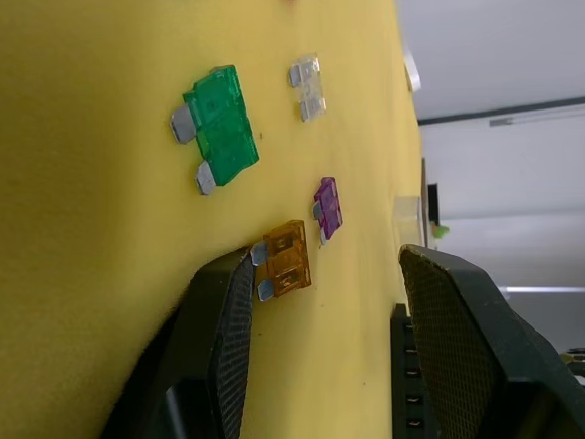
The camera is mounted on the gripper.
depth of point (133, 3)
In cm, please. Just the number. 6.1
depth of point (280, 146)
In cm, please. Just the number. 11.1
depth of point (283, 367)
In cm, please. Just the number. 10.1
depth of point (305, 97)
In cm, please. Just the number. 12.4
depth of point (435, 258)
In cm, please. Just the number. 8.1
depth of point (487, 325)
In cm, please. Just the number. 5.9
